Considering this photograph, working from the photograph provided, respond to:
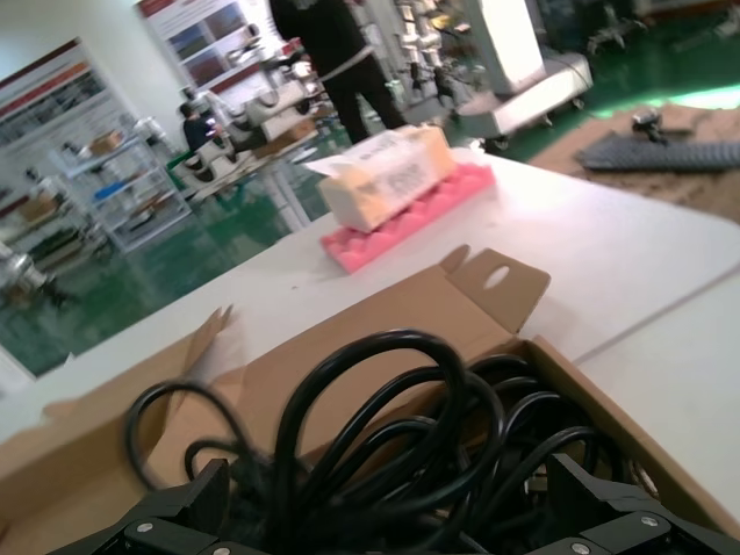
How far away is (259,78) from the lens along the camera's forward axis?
20.202 ft

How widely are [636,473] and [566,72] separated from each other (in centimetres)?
283.5

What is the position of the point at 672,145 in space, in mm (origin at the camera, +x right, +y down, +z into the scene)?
(863, -377, 1283)

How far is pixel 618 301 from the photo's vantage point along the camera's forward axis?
331 millimetres

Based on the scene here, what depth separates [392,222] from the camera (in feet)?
1.922

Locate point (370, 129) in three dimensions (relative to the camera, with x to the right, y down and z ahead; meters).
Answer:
(0.000, -0.960, 2.955)

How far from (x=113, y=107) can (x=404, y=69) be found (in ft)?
15.370

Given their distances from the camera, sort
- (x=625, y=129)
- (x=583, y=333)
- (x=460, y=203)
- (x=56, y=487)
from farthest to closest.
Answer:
1. (x=625, y=129)
2. (x=460, y=203)
3. (x=56, y=487)
4. (x=583, y=333)

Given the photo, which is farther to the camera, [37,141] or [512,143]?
[37,141]

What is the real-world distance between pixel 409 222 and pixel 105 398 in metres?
0.453

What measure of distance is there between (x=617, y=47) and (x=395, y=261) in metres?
3.985

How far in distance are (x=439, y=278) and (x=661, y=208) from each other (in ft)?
0.674

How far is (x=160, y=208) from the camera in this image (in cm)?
604.0

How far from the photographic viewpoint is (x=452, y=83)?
2732mm

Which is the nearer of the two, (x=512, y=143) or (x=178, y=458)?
(x=178, y=458)

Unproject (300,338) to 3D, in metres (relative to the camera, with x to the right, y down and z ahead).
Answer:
(-0.075, 0.065, 0.488)

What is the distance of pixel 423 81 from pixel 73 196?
518.9 centimetres

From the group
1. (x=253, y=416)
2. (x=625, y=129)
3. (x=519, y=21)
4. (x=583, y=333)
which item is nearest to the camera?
(x=583, y=333)

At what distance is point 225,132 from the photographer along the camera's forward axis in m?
1.895

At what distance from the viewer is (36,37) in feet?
18.124

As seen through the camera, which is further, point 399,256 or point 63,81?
point 63,81

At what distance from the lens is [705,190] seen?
1.082 meters

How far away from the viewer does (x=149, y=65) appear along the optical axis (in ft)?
19.199
